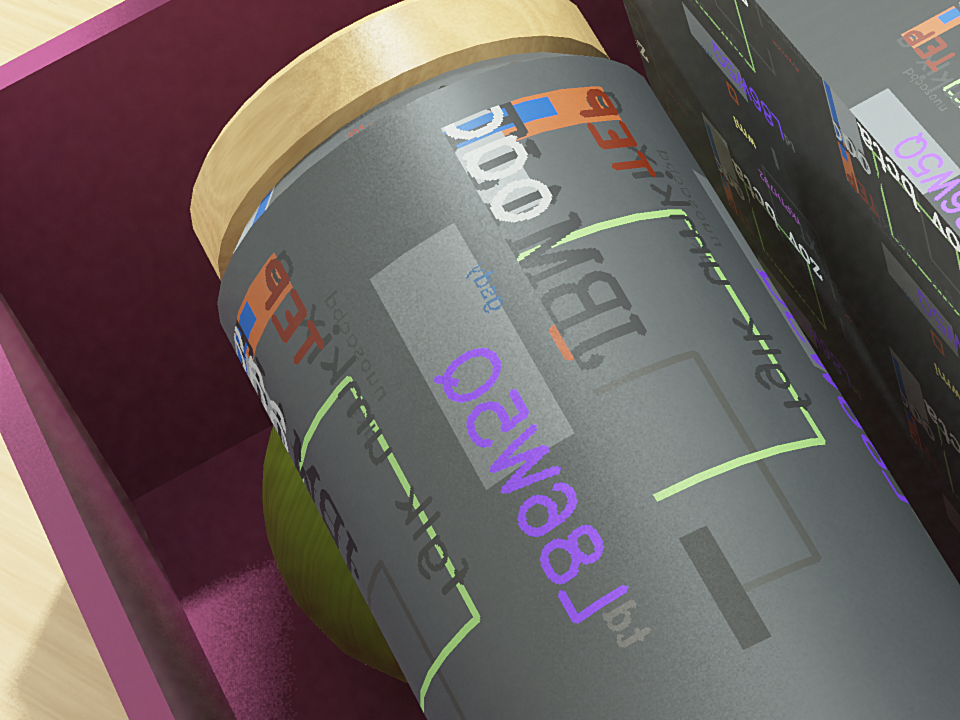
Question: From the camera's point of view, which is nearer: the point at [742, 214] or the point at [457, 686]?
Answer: point at [457, 686]

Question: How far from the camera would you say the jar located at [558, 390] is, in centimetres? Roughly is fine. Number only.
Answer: 40

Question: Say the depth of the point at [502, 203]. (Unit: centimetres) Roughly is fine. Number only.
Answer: 42

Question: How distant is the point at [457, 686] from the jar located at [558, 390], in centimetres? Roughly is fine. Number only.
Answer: 5

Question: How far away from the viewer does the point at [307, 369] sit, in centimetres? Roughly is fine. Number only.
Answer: 43

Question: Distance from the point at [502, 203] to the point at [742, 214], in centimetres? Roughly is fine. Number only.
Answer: 11

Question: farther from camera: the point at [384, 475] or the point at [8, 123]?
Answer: point at [8, 123]

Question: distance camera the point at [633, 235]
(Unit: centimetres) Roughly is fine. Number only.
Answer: 42

